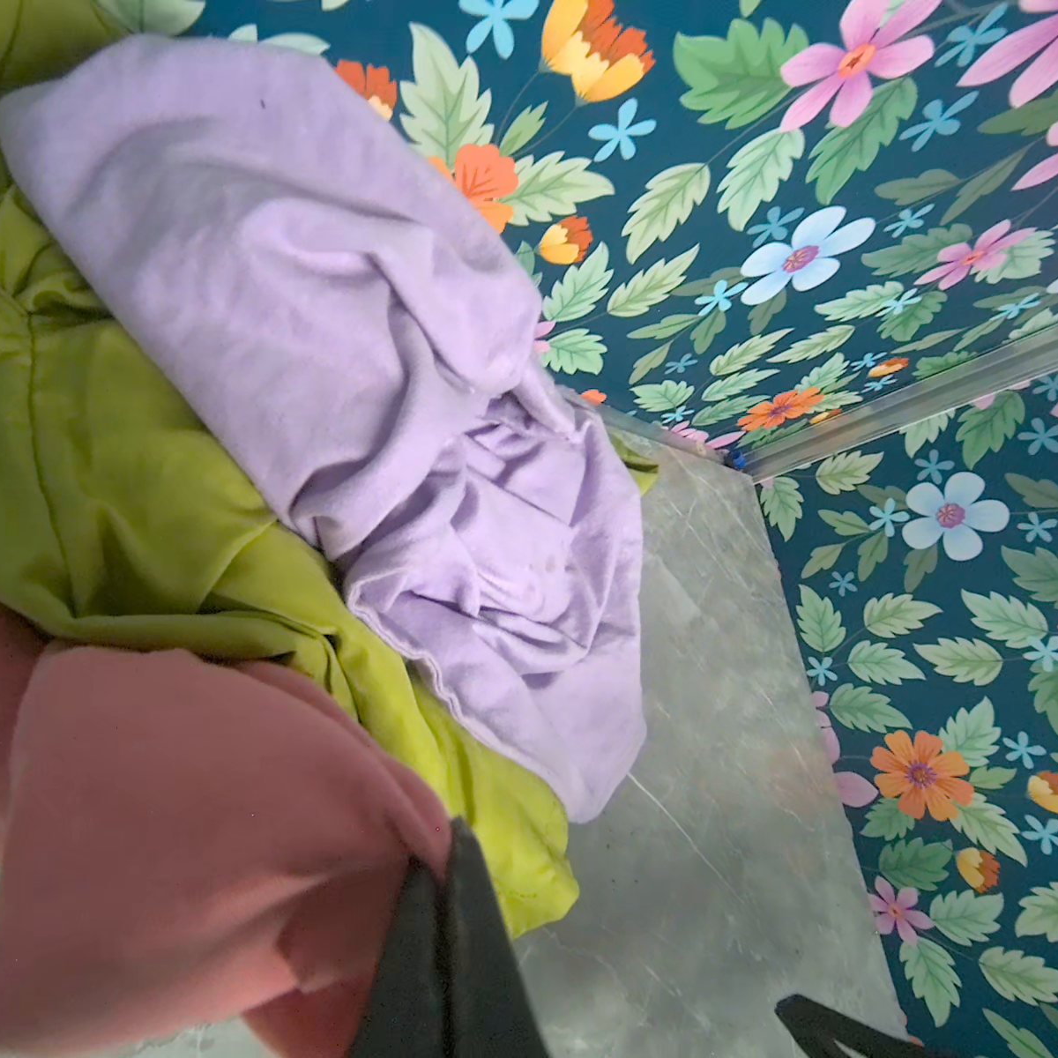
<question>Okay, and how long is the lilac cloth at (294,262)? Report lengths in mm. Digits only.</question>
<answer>337</answer>
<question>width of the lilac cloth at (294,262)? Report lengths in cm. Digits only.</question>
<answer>11.3</answer>
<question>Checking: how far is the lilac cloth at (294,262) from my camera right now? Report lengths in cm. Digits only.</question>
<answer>16.4</answer>
